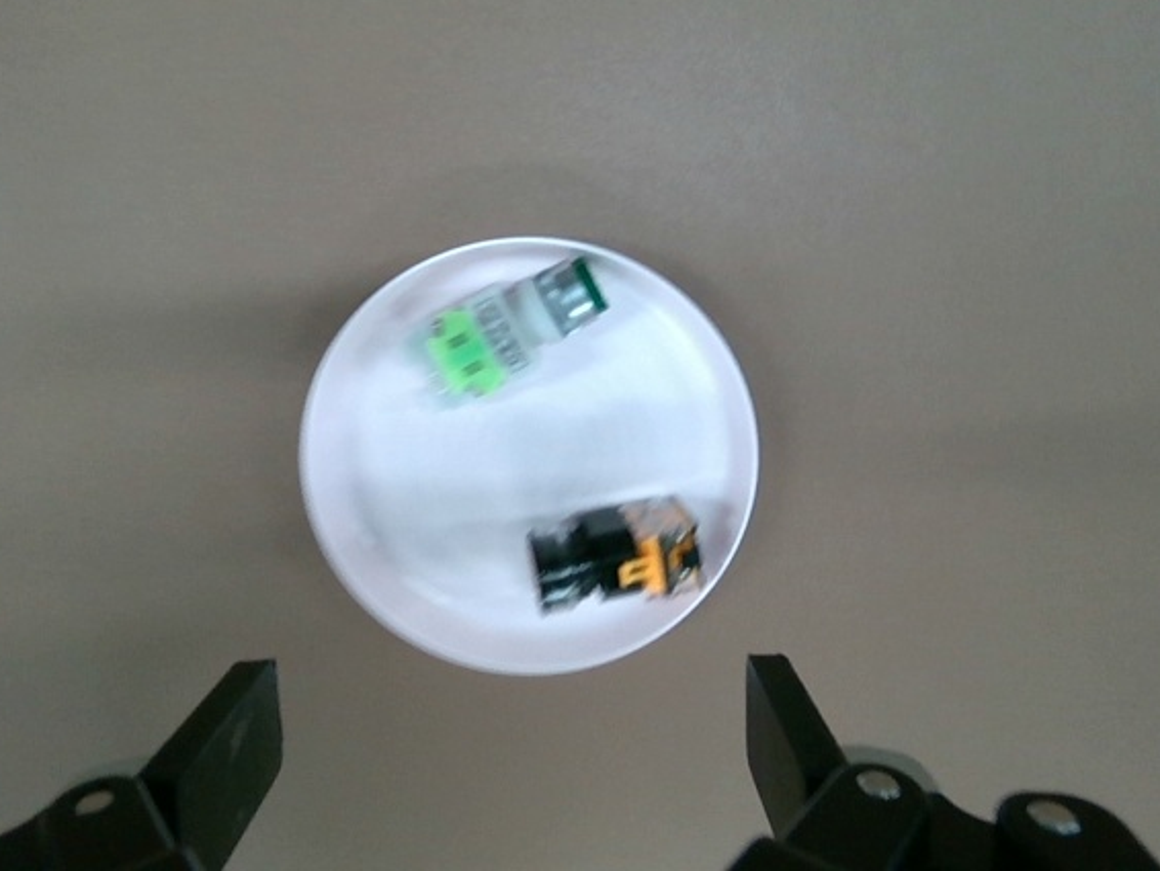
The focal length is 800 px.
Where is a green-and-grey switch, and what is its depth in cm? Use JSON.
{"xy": [501, 326], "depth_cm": 30.0}
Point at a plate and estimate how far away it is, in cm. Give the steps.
Pixel: (398, 505)
Endpoints: (300, 457), (759, 457)
Span in the image = 759 - 300 = 459 px
True span ≈ 18.8 cm
Depth = focal length * true span / span in the image = 800 * 18.8 / 459 = 32.8 cm
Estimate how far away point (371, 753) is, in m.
0.374
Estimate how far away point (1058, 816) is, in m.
0.094
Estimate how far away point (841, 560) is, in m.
0.350
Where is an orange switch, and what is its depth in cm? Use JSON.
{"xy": [615, 556], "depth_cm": 31.1}
